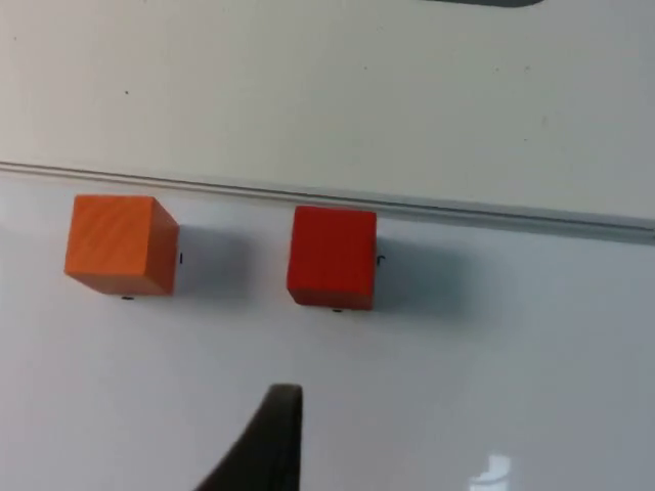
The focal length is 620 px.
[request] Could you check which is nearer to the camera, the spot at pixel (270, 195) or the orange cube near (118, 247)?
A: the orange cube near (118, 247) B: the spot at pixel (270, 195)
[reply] A
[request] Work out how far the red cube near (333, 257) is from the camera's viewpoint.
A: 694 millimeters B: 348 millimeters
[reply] B
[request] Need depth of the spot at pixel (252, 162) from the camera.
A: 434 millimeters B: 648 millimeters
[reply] A
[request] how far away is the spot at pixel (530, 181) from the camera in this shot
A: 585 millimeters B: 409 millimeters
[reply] B
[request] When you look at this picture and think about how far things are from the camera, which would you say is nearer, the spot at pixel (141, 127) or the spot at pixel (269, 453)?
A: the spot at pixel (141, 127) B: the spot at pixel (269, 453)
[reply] B
